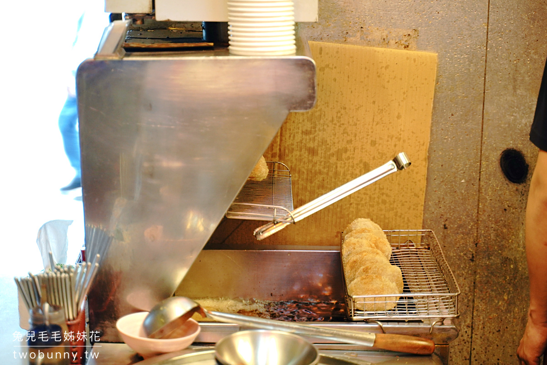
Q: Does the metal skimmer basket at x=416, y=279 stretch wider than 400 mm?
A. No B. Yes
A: A.
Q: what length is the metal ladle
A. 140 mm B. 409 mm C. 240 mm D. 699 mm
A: B.
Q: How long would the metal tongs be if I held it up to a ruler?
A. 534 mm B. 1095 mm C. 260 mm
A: C.
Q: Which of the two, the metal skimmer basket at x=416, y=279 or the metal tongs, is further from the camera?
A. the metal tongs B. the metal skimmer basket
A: B.
